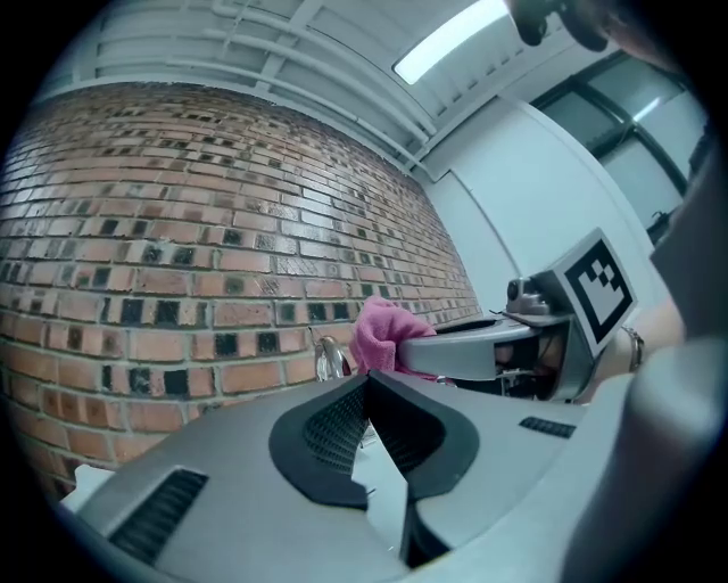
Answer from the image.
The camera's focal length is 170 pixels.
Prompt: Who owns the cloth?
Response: The photo can't show who owns the cloth.

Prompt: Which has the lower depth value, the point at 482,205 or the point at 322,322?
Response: The point at 322,322.

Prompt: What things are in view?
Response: A brick wall, a pink cloth, two grey grippers, a black-and-white marker, ceiling pipes and a ceiling light.

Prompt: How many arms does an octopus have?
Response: Eight arms

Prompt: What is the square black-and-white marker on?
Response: The other gripper device

